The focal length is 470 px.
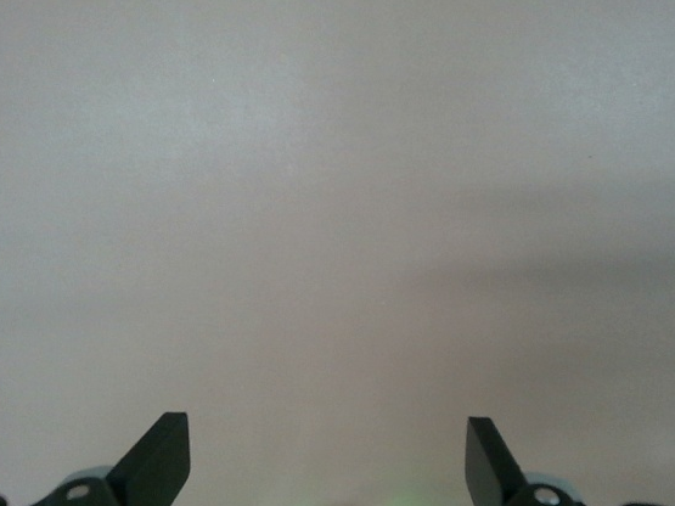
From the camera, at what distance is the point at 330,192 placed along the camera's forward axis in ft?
1.965

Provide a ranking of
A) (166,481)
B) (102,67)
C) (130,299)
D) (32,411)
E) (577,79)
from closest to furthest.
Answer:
(166,481) < (577,79) < (102,67) < (130,299) < (32,411)

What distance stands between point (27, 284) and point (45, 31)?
1.065ft

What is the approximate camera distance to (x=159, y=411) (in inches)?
26.89

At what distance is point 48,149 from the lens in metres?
0.612

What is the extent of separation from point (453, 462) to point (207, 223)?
1.584 ft

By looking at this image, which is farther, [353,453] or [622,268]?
[353,453]

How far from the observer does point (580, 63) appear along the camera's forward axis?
54.5cm

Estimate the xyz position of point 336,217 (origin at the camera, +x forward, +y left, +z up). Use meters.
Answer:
(0.605, 0.001, 0.045)

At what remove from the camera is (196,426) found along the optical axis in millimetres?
684

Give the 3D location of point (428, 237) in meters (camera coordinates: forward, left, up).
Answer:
(0.602, -0.117, 0.019)

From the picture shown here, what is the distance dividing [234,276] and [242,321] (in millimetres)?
64

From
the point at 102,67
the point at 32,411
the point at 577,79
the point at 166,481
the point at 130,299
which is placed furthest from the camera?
the point at 32,411

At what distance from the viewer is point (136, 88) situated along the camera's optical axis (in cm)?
58.9

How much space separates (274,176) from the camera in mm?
600

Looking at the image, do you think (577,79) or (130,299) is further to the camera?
(130,299)

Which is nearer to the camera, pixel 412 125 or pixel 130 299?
pixel 412 125

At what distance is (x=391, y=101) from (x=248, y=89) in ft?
0.567

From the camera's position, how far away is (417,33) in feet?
1.811

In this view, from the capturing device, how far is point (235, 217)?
2.014ft

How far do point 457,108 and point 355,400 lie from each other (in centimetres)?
41.1

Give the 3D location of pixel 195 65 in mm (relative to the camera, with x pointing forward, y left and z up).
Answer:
(578, 171, 226)

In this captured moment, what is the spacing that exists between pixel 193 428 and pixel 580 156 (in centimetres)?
64.2
